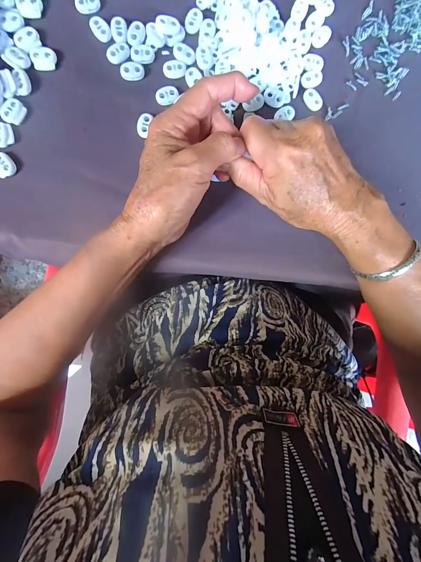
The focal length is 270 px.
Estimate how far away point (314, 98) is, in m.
0.271
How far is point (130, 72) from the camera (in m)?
0.252
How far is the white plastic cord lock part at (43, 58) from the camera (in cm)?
24.7
